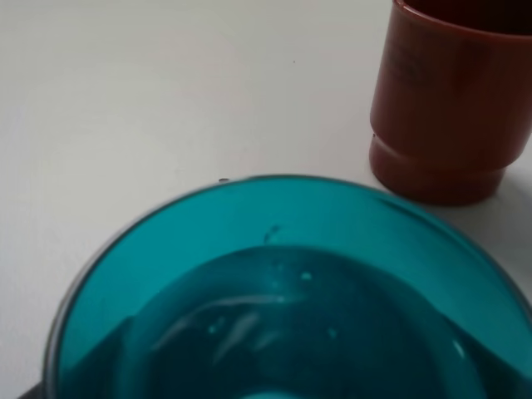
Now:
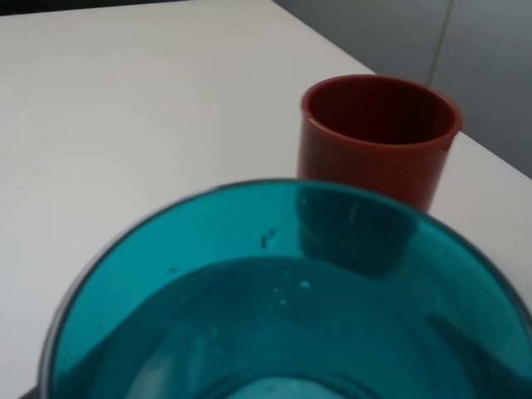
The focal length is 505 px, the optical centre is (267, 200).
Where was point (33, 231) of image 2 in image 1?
[83, 132]
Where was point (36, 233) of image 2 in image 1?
[87, 134]
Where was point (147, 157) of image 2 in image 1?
[205, 76]
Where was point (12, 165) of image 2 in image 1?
[63, 72]
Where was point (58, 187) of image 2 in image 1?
[111, 95]
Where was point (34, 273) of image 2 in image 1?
[83, 171]
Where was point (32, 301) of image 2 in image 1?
[79, 196]
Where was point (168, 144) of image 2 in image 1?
[227, 66]
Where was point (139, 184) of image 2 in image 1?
[196, 99]
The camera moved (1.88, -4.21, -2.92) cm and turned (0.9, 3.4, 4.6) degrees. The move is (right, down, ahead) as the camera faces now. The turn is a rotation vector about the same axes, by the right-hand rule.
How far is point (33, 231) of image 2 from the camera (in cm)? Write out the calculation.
In image 1: (83, 132)
Lens distortion: small
Corrected for the turn = (83, 132) rotated by (-0.9, -3.4, -4.6) degrees = (44, 155)
Disparity in y = 155 − 231 = -76 px
Pixels from centre = 155 − 200 = -45 px
Depth = (focal length × move down − pixels from centre × move ahead) / disparity = (505 × (-4.21) − (-45) × (-2.92)) / (-76) = (-2126.05 − 131.4) / (-76) = -2257.45 / (-76) = 29.7 cm
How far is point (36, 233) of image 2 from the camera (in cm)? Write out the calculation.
In image 1: (87, 134)
Lens distortion: small
Corrected for the turn = (87, 134) rotated by (-0.9, -3.4, -4.6) degrees = (48, 157)
Disparity in y = 157 − 233 = -76 px
Pixels from centre = 157 − 200 = -43 px
Depth = (focal length × move down − pixels from centre × move ahead) / disparity = (505 × (-4.21) − (-43) × (-2.92)) / (-76) = (-2126.05 − 125.56) / (-76) = -2251.61 / (-76) = 29.6 cm
